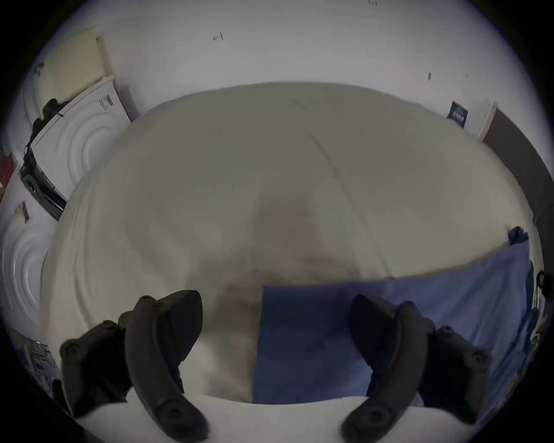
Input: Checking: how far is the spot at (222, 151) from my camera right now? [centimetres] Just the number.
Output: 19.3
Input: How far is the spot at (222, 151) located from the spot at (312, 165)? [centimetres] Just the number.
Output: 11.7
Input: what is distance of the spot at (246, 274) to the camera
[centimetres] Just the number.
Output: 10.9
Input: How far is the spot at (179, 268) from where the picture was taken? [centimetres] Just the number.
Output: 11.3
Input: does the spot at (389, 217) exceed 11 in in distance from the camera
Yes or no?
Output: No
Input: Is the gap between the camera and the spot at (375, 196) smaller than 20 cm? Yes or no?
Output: Yes
